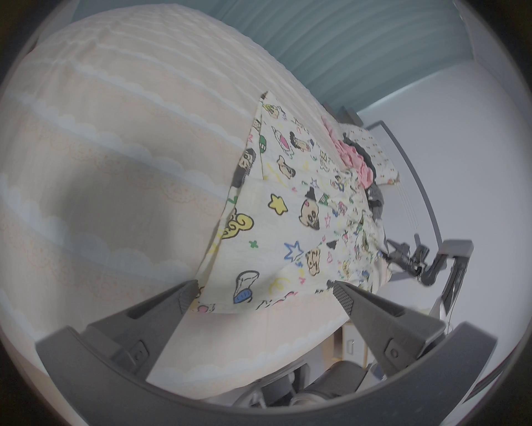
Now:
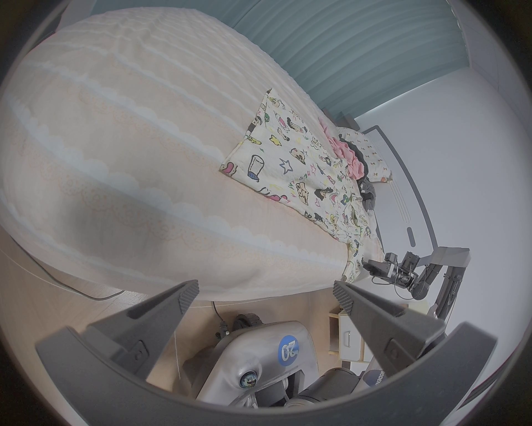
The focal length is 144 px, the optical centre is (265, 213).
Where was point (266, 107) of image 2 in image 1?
[261, 123]
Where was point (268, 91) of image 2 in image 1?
[264, 96]
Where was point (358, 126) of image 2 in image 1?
[361, 120]
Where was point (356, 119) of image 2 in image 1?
[358, 113]
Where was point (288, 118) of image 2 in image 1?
[291, 133]
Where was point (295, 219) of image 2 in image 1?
[302, 305]
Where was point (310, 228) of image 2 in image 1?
[320, 301]
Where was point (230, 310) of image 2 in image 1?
hidden
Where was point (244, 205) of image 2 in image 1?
[234, 335]
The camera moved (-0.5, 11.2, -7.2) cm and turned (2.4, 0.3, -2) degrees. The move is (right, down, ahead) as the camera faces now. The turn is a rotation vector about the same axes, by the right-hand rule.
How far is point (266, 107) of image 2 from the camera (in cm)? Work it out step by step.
In image 1: (261, 123)
Lens distortion: too large to triangulate
Depth ~ 28.8 cm
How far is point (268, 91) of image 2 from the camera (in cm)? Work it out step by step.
In image 1: (264, 96)
Lens distortion: too large to triangulate
Depth ~ 34.2 cm
